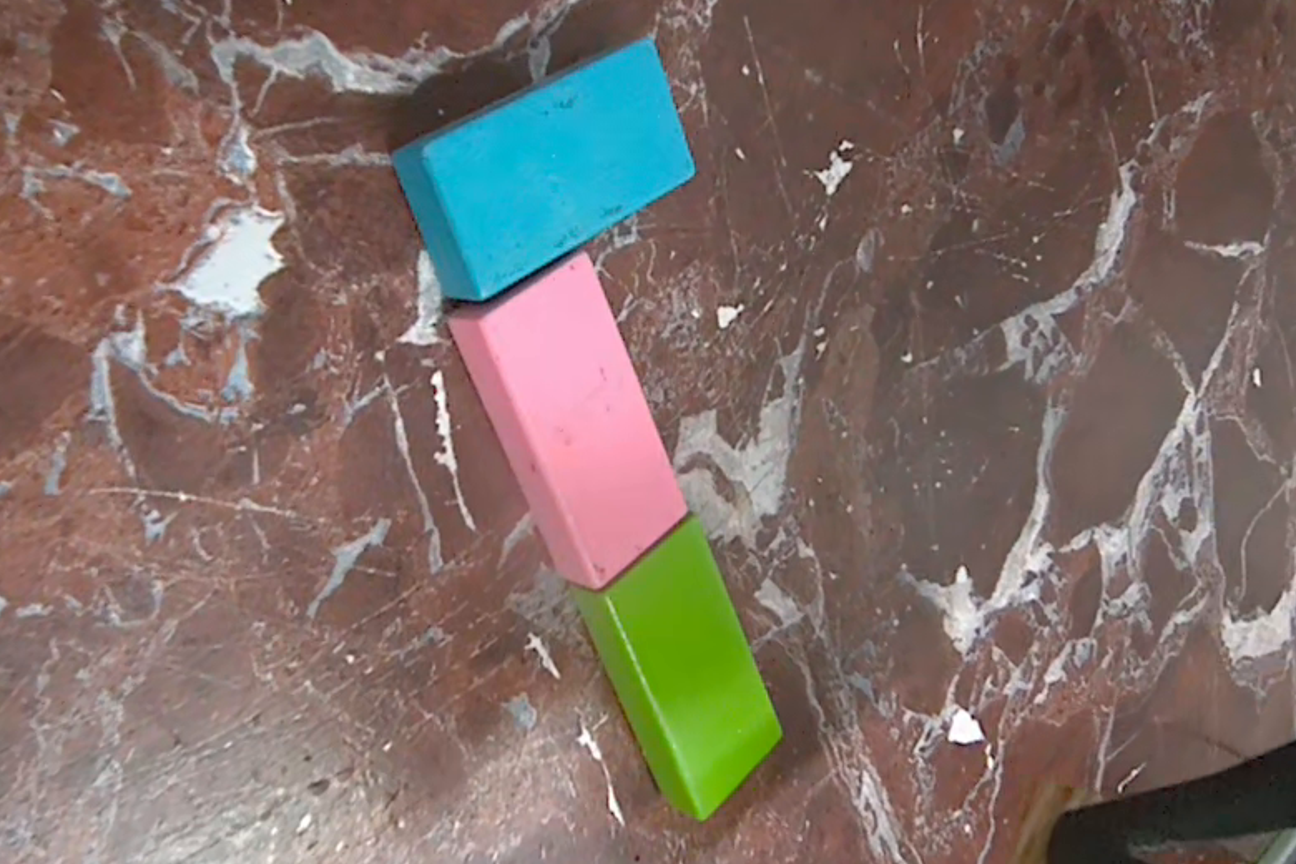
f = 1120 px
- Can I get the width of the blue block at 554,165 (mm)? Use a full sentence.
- Side to side, the width of the blue block at 554,165 is about 30 millimetres.
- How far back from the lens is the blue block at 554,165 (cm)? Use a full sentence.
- From the viewpoint of this photo, the blue block at 554,165 is 22.2 centimetres away.
